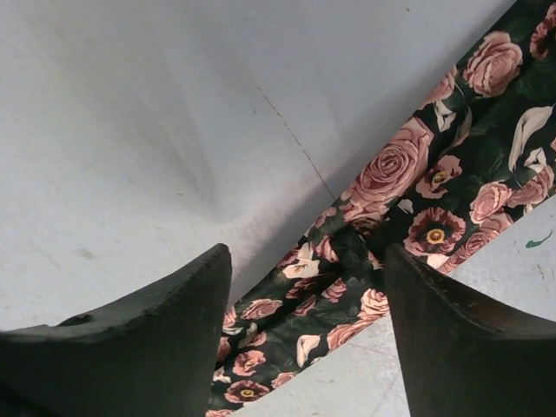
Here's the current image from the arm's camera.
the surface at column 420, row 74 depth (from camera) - 12.7 centimeters
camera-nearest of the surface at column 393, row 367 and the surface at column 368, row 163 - the surface at column 368, row 163
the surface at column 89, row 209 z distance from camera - 16.4 centimeters
